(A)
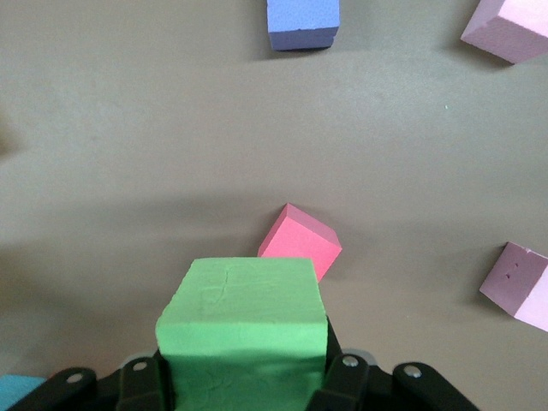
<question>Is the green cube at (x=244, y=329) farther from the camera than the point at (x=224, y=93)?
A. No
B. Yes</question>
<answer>A.</answer>
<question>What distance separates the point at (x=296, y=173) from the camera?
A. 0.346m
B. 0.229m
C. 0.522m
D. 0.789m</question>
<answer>A.</answer>
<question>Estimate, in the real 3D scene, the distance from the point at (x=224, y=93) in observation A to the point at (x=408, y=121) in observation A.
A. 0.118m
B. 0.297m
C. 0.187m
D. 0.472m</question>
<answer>C.</answer>
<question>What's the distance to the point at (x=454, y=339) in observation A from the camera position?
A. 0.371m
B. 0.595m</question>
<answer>A.</answer>
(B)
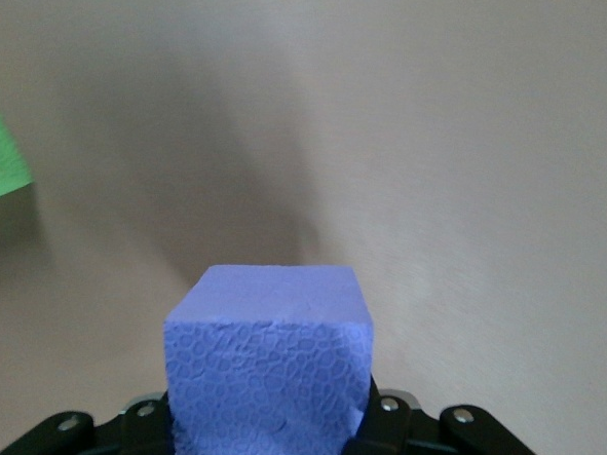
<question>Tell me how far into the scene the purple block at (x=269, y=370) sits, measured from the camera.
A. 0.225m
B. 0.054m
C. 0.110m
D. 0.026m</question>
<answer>C.</answer>
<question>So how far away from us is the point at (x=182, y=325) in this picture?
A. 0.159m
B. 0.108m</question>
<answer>B.</answer>
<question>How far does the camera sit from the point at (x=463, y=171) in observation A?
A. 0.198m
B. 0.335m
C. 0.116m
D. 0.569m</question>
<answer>B.</answer>
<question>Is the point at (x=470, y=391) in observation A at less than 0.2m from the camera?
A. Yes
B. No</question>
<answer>B.</answer>
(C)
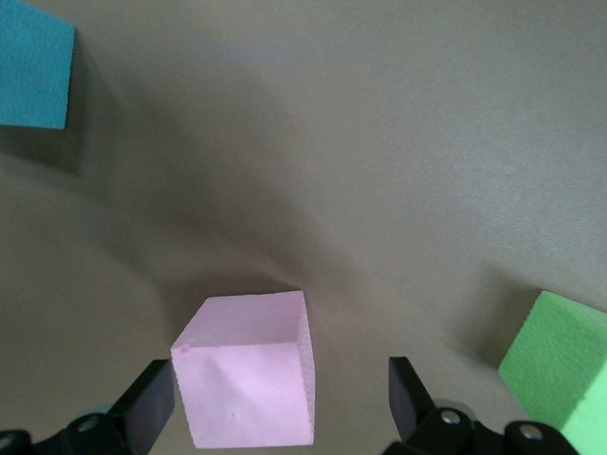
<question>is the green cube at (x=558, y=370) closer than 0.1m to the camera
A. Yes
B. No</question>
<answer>B.</answer>
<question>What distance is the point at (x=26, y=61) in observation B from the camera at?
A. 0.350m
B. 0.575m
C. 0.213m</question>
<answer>C.</answer>
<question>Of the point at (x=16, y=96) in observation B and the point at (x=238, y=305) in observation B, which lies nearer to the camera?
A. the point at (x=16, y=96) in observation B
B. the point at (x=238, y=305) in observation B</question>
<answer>B.</answer>
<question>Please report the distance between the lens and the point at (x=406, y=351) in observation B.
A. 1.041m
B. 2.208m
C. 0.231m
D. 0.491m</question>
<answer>C.</answer>
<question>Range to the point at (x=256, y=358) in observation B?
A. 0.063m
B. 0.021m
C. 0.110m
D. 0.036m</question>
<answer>C.</answer>
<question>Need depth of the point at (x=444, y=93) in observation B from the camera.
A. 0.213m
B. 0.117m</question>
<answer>A.</answer>
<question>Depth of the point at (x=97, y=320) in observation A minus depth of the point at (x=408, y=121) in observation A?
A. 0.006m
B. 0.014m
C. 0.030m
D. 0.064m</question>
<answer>D.</answer>
